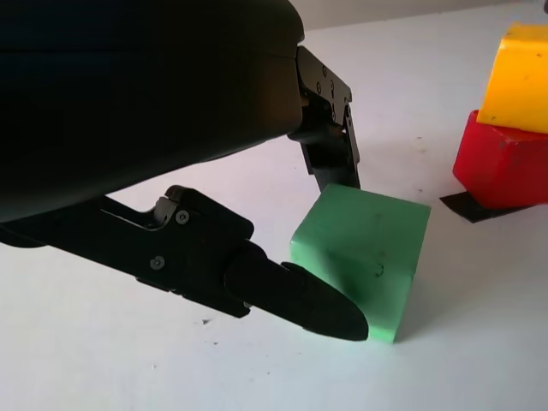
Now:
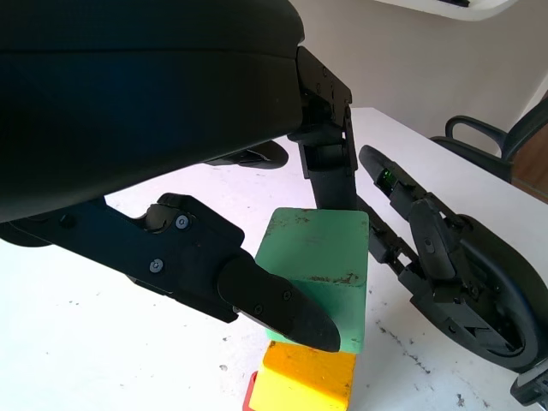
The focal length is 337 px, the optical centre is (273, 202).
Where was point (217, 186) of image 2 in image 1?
[373, 57]
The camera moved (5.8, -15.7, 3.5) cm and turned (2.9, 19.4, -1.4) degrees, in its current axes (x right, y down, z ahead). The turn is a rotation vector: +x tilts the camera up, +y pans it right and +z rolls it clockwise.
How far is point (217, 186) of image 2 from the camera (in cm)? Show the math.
Match in image 1: (373, 57)
Lens distortion: small
With the camera's turn undone = (373, 57) rotated by (-2.9, -19.4, 1.4) degrees = (258, 83)
Parallax in y = 83 - 186 = -103 px
Pixels from centre = 83 - 202 = -119 px
Depth = (focal length * move down - pixels from centre * move ahead) / parallax = (337 * (-15.7) - (-119) * 3.5) / (-103) = (-5290.9 - (-416.5)) / (-103) = -4874.4 / (-103) = 47.3 cm
